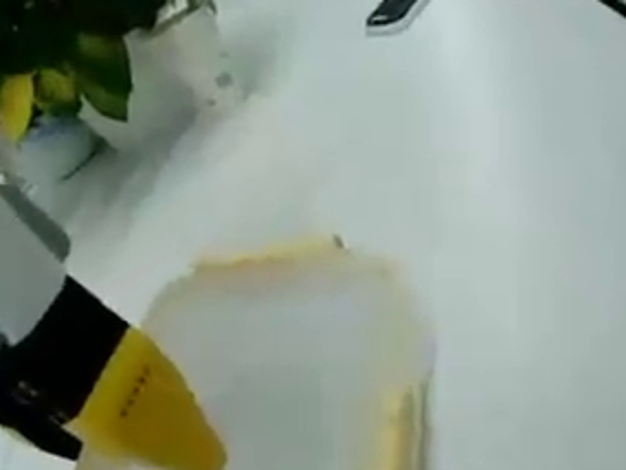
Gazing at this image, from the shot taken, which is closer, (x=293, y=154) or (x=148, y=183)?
(x=293, y=154)

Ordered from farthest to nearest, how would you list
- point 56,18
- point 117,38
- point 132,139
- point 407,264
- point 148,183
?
1. point 132,139
2. point 148,183
3. point 117,38
4. point 56,18
5. point 407,264

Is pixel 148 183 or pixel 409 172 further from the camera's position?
pixel 148 183

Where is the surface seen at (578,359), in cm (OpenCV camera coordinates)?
(11.3, 4.9, 16.8)

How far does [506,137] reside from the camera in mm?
281

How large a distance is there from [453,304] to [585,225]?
84 millimetres

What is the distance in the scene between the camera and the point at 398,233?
260 millimetres

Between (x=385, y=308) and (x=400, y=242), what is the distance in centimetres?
4.4

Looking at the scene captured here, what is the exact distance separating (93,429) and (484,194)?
0.233m

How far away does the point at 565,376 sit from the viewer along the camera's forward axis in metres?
0.166

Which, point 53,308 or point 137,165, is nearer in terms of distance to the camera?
point 53,308

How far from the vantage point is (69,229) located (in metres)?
0.466

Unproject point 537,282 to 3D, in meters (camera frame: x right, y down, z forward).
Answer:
(0.107, 0.020, 0.202)

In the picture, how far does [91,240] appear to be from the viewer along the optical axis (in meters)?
0.422

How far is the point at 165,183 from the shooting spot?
16.85 inches

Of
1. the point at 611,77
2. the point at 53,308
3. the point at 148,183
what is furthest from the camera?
the point at 148,183

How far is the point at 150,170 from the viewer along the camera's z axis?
467mm

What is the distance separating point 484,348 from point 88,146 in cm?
56.7

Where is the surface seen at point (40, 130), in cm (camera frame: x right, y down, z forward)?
(-34.9, -14.7, 52.0)

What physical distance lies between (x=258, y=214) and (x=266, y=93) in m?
0.201

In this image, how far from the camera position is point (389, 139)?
327mm

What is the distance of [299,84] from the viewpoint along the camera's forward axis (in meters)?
0.457

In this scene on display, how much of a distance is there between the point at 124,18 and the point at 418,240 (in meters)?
0.354
